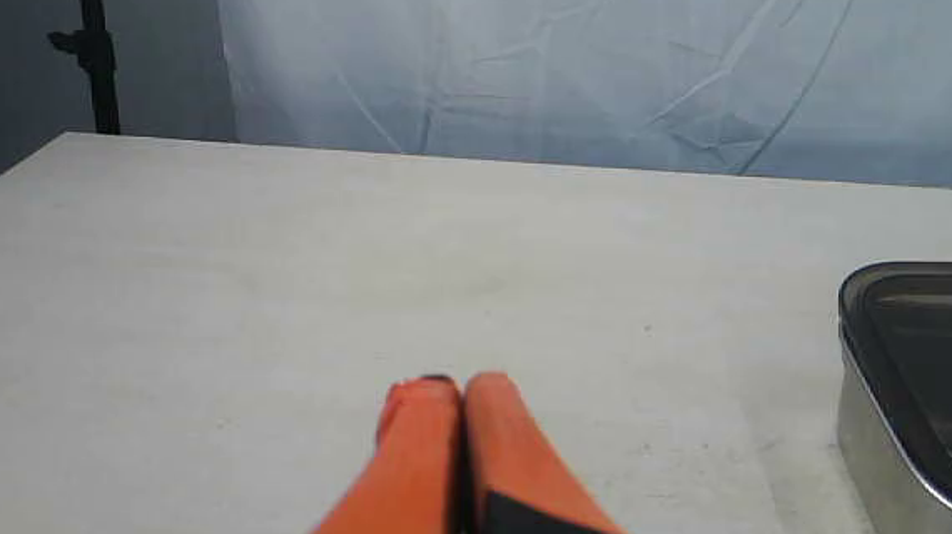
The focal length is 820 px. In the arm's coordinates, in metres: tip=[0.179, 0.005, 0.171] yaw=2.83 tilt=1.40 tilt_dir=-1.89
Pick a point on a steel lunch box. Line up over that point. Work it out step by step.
Steel lunch box: pixel (904, 526)
Going straight down, the gripper lands: below the picture
Offset right in the picture ≈ 0.185 m
Offset up in the picture ≈ 0.131 m
Picture right, in the arm's axes = (cos(yaw), sin(yaw)) = (cos(2.83), sin(2.83)) = (-0.952, 0.307)
Picture up, in the arm's axes = (-sin(yaw), cos(yaw)) = (-0.307, -0.952)
Move = offset right × picture right + offset up × picture up = 0.185 × (-0.952, 0.307) + 0.131 × (-0.307, -0.952) = (-0.216, -0.068) m
New position = tip + move = (0.179, 0.005) + (-0.216, -0.068) = (-0.037, -0.063) m
Length of the move = √((-0.216)² + (-0.068)²) = 0.226 m
Already lined up (within 0.02 m)? 0.226 ≥ 0.02, so no
